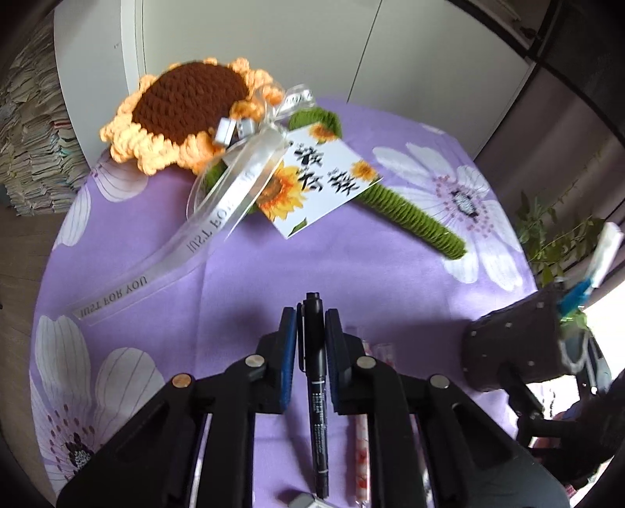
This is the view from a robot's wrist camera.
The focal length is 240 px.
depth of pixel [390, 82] 46.9 centimetres
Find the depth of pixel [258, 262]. 17.0 centimetres
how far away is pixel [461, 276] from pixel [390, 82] 53.2 centimetres
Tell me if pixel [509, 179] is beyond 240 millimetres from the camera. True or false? true
